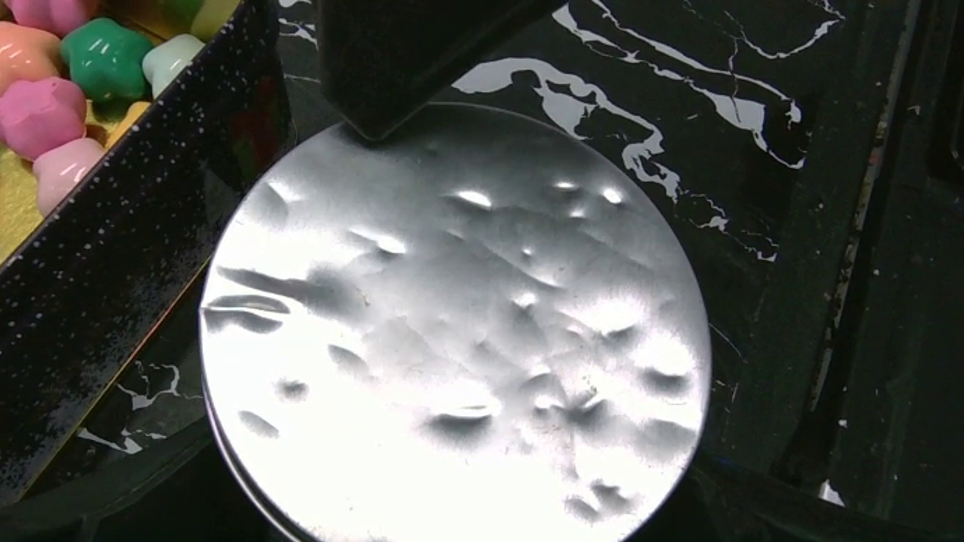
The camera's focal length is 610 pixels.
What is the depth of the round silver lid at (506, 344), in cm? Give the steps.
True size ≈ 7.8 cm
Edge pixels: (204, 378), (705, 322)
Size in the image = sqrt((705 - 204)^2 + (378 - 322)^2) = 504 px
Depth = focal length * true size / size in the image = 610 * 7.8 / 504 = 9.4 cm
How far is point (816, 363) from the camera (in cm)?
18.0
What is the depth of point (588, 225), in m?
0.102
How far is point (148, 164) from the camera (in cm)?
11.9
